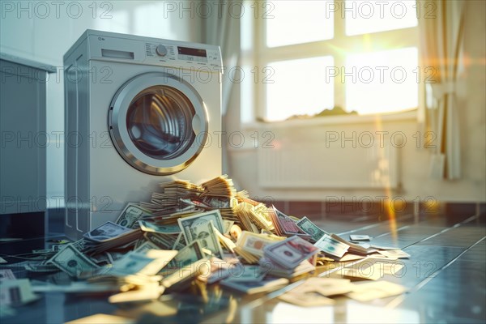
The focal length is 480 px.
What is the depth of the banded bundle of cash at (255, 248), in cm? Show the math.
Edge pixels: (240, 233), (283, 239)
True span ≈ 15.2 cm
Apparent span = sqrt((283 - 240)^2 + (239 - 233)^2) = 43 px
Distance from the camera = focal length * true span / apparent span = 480 * 15.2 / 43 = 169.7 cm
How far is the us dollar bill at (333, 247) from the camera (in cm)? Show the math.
Edge pixels: (317, 240), (344, 254)
True span ≈ 12.0 cm
Apparent span = sqrt((344 - 317)^2 + (254 - 240)^2) = 30 px
Distance from the camera = focal length * true span / apparent span = 480 * 12.0 / 30 = 192.0 cm
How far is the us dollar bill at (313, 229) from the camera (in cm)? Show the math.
Edge pixels: (298, 220), (321, 237)
True span ≈ 13.2 cm
Apparent span = sqrt((321 - 298)^2 + (237 - 220)^2) = 29 px
Distance from the camera = focal length * true span / apparent span = 480 * 13.2 / 29 = 218.5 cm
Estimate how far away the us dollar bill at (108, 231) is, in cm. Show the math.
Edge pixels: (83, 236), (132, 229)
True span ≈ 19.0 cm
Apparent span = sqrt((132 - 83)^2 + (236 - 229)^2) = 49 px
Distance from the camera = focal length * true span / apparent span = 480 * 19.0 / 49 = 186.1 cm
